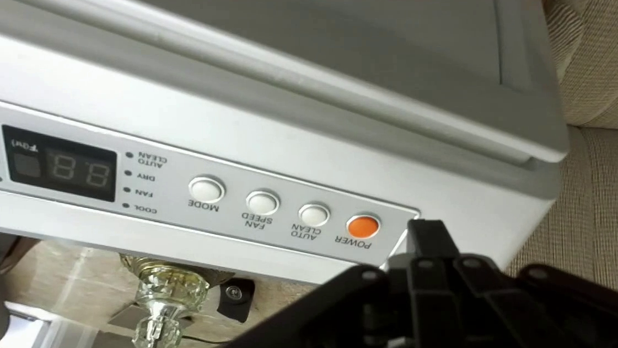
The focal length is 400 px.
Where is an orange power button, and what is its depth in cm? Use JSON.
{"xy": [363, 227], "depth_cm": 20.9}
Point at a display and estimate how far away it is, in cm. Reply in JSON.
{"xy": [61, 163], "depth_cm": 16.8}
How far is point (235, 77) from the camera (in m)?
0.16
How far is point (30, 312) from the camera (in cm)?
100.7
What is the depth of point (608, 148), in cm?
69.8
